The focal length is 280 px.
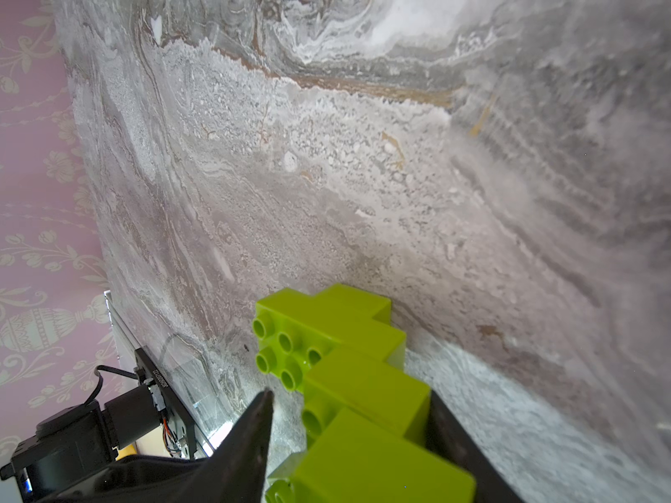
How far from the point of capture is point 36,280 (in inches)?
20.90

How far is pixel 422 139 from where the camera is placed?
10.4cm

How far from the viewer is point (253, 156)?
0.174 metres

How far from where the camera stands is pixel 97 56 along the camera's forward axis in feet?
1.087

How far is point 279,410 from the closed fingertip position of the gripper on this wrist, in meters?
0.146

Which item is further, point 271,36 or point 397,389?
point 271,36

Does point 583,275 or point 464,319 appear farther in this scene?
point 464,319

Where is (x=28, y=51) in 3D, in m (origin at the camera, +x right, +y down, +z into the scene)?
(-0.480, -0.291, 0.447)

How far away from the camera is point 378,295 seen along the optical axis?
0.132 m

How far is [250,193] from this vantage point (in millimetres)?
184

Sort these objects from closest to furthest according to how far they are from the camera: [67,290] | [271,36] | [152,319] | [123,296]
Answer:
[271,36], [152,319], [123,296], [67,290]

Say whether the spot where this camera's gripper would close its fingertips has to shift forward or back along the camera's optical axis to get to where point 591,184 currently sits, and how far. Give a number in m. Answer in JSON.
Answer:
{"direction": "back", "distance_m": 0.020}

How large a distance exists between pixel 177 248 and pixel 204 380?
13.9 cm

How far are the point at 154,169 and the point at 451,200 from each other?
29.2 cm

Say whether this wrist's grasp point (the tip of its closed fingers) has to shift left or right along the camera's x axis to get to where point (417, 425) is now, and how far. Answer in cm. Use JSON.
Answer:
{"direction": "right", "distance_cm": 2.0}

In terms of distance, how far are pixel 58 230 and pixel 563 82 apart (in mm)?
727

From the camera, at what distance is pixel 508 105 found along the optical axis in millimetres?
84

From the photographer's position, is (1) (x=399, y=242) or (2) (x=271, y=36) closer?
(1) (x=399, y=242)

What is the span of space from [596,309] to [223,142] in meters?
0.207

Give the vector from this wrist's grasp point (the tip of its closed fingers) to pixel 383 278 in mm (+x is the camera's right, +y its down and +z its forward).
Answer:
(19, -37, 33)

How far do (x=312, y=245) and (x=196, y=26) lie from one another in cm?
15.9

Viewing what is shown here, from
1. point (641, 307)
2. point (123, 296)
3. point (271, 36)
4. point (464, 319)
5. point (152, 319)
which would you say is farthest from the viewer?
point (123, 296)

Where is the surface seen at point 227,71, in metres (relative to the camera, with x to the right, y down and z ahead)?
(-0.066, -0.103, 0.173)

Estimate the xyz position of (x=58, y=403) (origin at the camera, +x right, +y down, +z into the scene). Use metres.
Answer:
(-0.576, 0.294, 0.607)

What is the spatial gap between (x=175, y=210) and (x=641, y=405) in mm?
318

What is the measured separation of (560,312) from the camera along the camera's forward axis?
8.7 centimetres

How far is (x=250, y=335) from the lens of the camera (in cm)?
22.5
